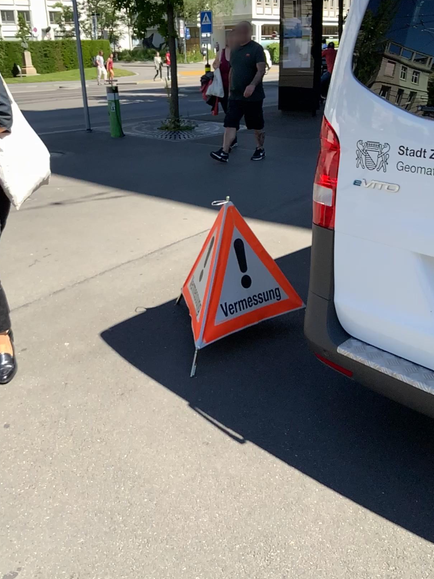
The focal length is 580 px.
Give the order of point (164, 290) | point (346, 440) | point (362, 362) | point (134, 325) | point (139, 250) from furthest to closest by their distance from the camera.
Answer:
point (139, 250) → point (164, 290) → point (134, 325) → point (346, 440) → point (362, 362)

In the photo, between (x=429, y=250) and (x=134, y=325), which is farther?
(x=134, y=325)

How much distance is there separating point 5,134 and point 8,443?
118cm

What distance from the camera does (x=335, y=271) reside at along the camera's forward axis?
192cm

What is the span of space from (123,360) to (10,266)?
1504 millimetres

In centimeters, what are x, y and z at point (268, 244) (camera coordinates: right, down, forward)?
(37, -32, 418)

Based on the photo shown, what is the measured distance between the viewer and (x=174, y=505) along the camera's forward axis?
183cm

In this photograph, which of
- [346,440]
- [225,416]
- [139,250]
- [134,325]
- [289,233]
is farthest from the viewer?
[289,233]

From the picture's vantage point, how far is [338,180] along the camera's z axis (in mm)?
1816

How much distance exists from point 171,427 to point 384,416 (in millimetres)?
831

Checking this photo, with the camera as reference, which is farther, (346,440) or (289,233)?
(289,233)

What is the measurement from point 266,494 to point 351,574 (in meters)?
0.38

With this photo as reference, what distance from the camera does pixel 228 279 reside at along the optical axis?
9.21ft

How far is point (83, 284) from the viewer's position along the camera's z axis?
3.48 meters

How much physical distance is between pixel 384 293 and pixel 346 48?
2.42 feet

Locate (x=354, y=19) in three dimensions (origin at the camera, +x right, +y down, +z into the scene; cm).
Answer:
(40, -78, 167)

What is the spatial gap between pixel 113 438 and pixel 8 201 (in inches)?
41.1

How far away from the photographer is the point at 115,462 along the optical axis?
6.66ft

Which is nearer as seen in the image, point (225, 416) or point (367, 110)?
point (367, 110)

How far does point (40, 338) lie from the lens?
2.92 metres

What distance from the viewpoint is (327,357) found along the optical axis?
2202 mm

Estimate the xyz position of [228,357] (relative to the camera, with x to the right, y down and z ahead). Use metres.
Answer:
(0.05, 0.32, 2.71)

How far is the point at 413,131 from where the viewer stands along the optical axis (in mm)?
1585
